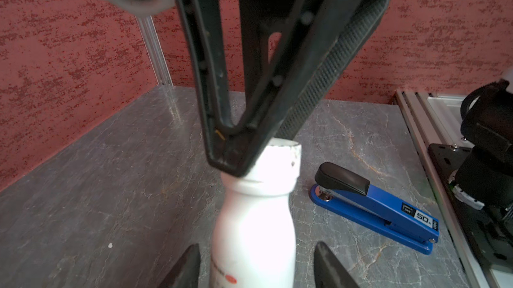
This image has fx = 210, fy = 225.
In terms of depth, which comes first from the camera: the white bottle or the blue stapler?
the white bottle

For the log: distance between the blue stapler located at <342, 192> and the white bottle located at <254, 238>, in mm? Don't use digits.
two hundred forty millimetres

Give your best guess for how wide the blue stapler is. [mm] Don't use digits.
fifty-two millimetres

